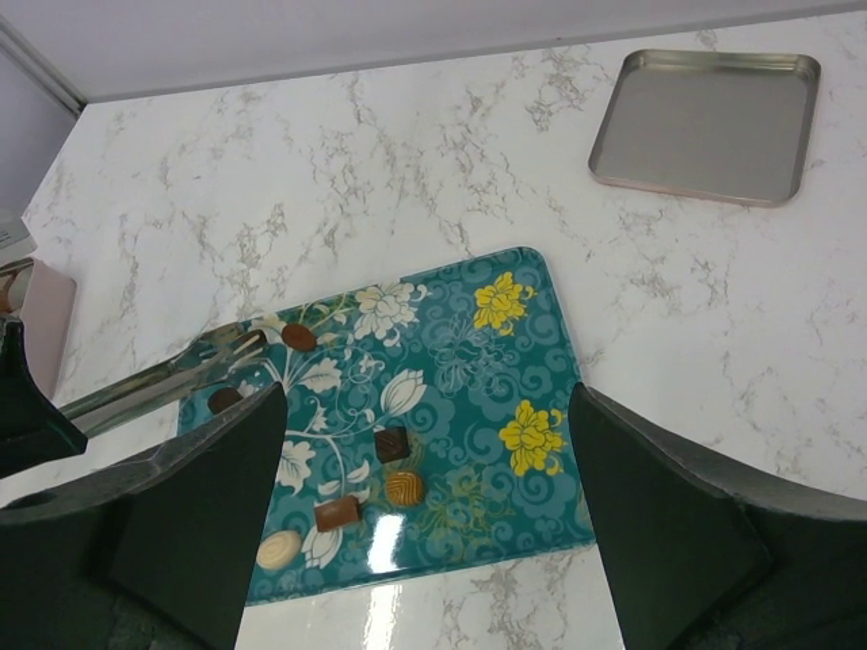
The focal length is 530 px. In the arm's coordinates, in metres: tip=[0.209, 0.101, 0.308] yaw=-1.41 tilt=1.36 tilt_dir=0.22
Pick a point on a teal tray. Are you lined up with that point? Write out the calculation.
Teal tray: at (455, 352)
Where the gripper would land if lowered straight down: (531, 527)
Offset right in the image: about -0.052 m
Offset up in the image: about 0.151 m
Image right, in the arm's axes = (cos(yaw), sin(yaw)) = (cos(-1.41), sin(-1.41)) = (0.160, -0.987)
Image up, in the arm's axes = (-sin(yaw), cos(yaw)) = (0.987, 0.160)
Move = offset right * image right + offset up * image up = -0.052 * (0.160, -0.987) + 0.151 * (0.987, 0.160) = (0.141, 0.075) m
Goal = tip + move = (0.209, 0.101) + (0.141, 0.075) = (0.350, 0.176) m
Distance to move = sqrt(0.141^2 + 0.075^2) = 0.160 m
Lined up (within 0.02 m)? 0.160 >= 0.02, so no
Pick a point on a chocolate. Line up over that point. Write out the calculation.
Chocolate: at (342, 511)
Where the gripper would land if lowered straight down: (531, 527)
Offset right in the image: about -0.147 m
Offset up in the image: about 0.017 m
Image right, in the arm's axes = (cos(yaw), sin(yaw)) = (cos(-1.41), sin(-1.41)) = (0.160, -0.987)
Image up, in the arm's axes = (-sin(yaw), cos(yaw)) = (0.987, 0.160)
Move = offset right * image right + offset up * image up = -0.147 * (0.160, -0.987) + 0.017 * (0.987, 0.160) = (-0.007, 0.148) m
Goal = tip + move = (0.209, 0.101) + (-0.007, 0.148) = (0.202, 0.249) m
Distance to move = sqrt((-0.007)^2 + 0.148^2) = 0.148 m
Lined up before the move (within 0.02 m)? 0.148 >= 0.02, so no
